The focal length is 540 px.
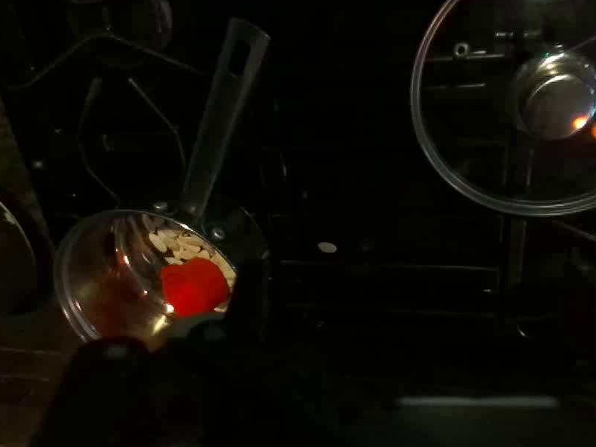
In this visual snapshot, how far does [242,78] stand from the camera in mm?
410

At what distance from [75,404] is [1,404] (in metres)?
0.70

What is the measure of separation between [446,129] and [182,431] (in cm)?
36.6

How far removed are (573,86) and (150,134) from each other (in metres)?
0.35

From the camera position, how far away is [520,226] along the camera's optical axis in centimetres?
46.2

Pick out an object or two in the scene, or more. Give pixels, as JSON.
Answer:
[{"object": "glass lid", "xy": [559, 178]}]

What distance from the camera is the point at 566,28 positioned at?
1.238ft

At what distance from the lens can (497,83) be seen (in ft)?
1.33

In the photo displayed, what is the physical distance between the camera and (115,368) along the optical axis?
0.10 meters

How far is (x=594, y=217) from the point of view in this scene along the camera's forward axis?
17.42 inches

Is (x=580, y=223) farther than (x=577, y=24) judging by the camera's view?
Yes

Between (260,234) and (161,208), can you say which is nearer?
(161,208)

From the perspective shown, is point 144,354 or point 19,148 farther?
point 19,148

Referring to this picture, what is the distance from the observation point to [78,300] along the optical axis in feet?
1.62

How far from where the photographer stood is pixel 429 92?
0.42m

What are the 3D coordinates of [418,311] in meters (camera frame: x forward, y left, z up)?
(0.536, -0.120, -0.087)

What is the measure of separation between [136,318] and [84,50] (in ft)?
0.83

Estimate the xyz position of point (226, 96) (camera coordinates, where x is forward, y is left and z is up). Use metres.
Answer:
(0.416, 0.054, 0.097)
